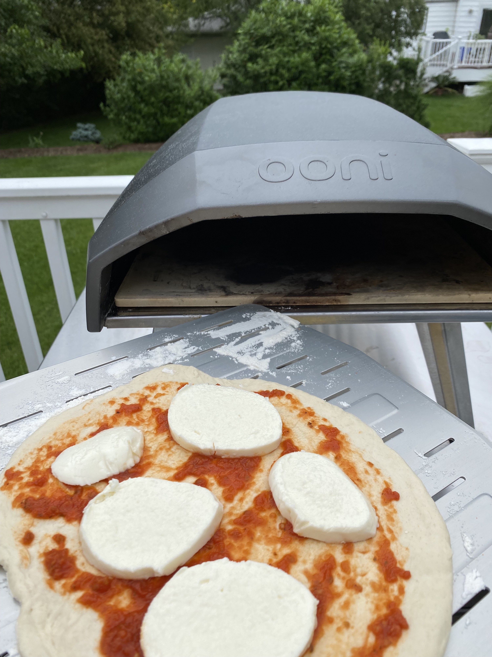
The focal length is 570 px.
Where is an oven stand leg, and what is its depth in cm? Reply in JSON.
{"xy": [447, 367], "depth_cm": 68.2}
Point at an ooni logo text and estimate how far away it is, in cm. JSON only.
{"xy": [323, 168], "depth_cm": 52.9}
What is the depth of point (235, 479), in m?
0.445
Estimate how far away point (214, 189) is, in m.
0.520
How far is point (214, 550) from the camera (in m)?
0.404
